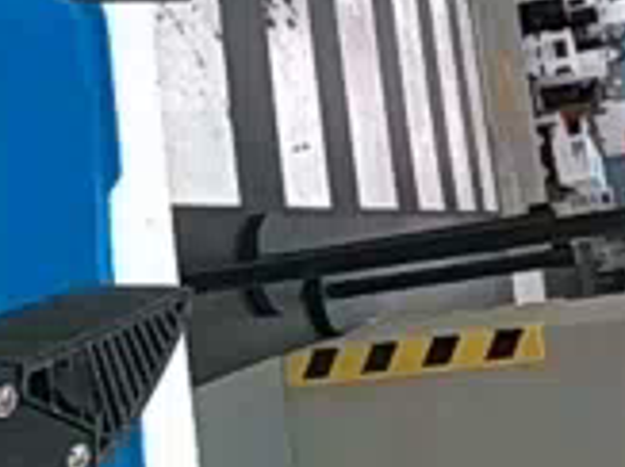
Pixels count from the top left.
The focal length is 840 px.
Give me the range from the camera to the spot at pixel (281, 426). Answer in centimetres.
256.3 cm, roughly.
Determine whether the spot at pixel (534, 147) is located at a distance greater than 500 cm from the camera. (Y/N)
Y.
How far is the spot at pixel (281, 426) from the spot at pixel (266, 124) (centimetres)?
About 93.1 cm apart.
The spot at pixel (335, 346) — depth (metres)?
2.609 m.
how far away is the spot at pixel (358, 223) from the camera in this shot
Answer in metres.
It's roughly 3.426 m from the lens.
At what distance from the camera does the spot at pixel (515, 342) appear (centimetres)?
It's roughly 235.7 cm from the lens.
